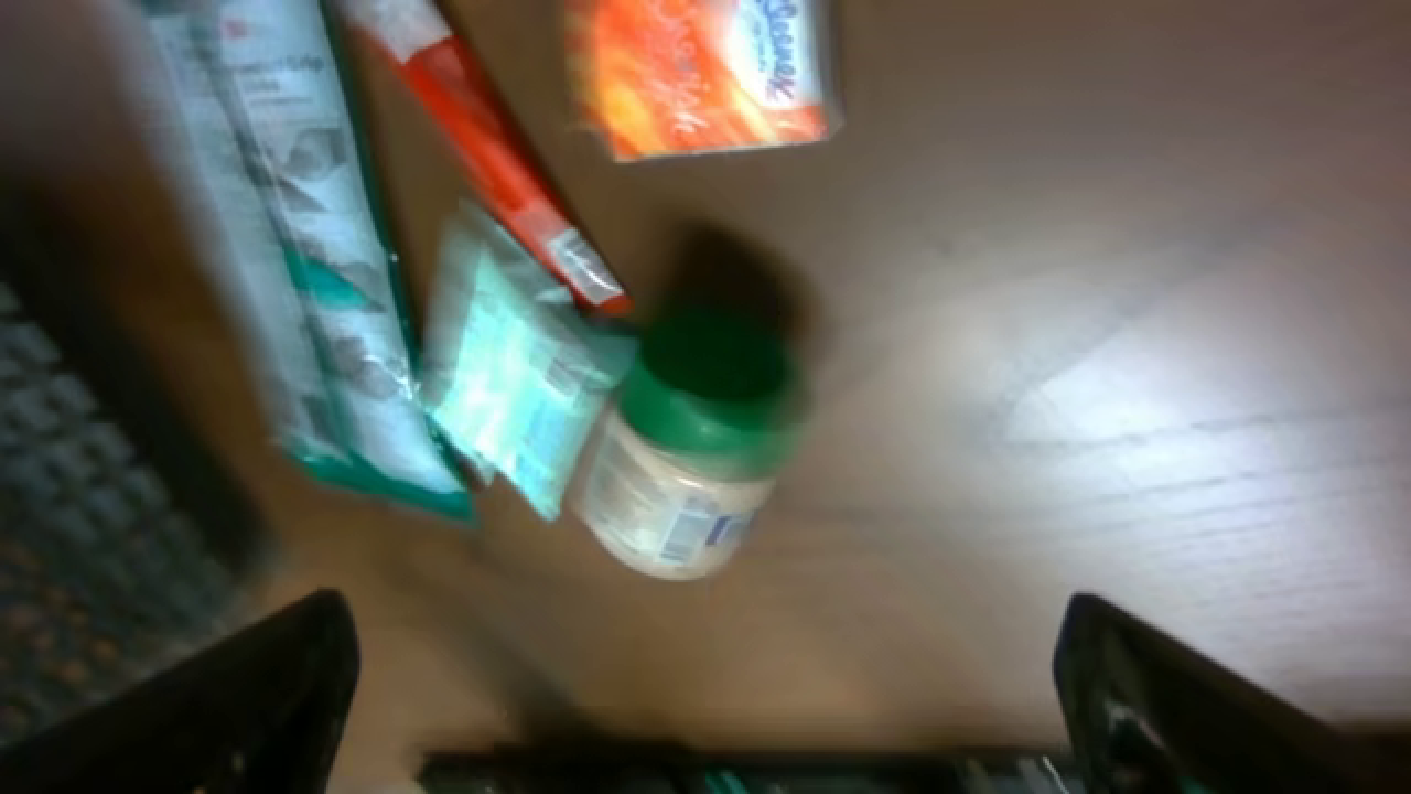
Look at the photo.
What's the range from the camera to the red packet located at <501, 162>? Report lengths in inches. 10.8 in
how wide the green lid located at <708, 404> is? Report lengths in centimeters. 5.7 cm
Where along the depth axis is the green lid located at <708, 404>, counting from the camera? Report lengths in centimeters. 22.4 cm
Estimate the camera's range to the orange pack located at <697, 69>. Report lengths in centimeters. 20.5 cm
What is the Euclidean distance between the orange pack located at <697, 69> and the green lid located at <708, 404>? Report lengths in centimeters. 9.9 cm
